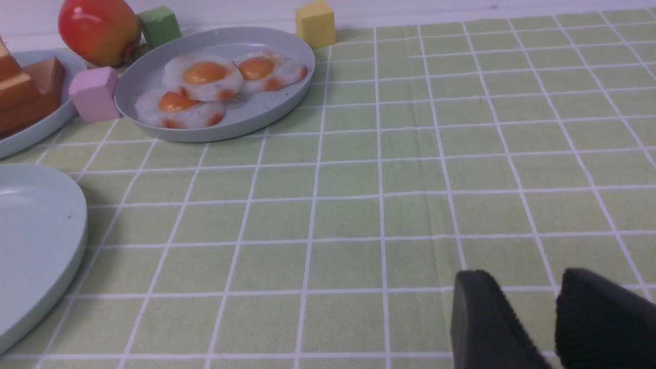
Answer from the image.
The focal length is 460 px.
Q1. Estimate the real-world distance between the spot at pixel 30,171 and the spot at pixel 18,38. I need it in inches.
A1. 13.7

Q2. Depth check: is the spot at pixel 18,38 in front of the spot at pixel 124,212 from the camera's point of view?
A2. no

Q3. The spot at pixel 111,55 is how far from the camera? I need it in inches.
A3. 19.3

